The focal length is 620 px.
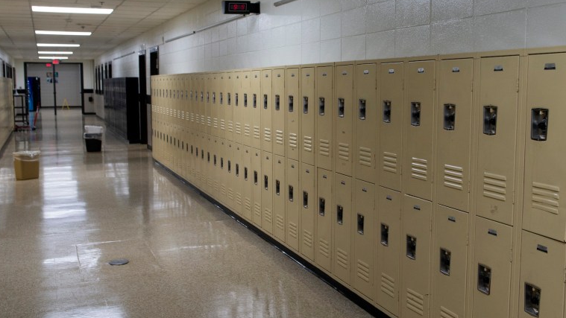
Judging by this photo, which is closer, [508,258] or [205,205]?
[508,258]

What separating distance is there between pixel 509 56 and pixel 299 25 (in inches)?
154

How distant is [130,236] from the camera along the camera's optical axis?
723 centimetres

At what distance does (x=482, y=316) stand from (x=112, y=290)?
322cm

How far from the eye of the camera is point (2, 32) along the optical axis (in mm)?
17754

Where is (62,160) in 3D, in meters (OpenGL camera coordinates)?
(-5.05, -0.04, -14.31)

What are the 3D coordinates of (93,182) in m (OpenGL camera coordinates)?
(-3.37, -0.43, -11.11)

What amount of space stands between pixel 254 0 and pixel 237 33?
0.94 m

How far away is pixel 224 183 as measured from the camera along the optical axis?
852cm

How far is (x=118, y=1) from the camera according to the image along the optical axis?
1075 centimetres

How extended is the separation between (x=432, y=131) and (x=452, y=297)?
1027 millimetres

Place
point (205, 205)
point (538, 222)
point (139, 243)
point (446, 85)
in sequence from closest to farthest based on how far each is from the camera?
point (538, 222) < point (446, 85) < point (139, 243) < point (205, 205)

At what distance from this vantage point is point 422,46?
15.2 ft

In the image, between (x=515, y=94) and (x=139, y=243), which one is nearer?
(x=515, y=94)

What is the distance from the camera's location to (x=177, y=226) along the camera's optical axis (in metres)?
7.75

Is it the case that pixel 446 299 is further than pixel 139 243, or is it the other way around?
pixel 139 243

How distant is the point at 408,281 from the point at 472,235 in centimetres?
79

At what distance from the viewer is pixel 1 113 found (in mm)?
16493

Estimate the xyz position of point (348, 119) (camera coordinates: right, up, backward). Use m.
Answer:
(0.53, 0.32, -4.95)

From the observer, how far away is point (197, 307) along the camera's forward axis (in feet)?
16.0

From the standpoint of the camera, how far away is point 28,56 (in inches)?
1277

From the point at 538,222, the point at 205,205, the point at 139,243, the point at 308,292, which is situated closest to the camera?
the point at 538,222

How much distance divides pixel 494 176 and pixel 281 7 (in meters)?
4.61
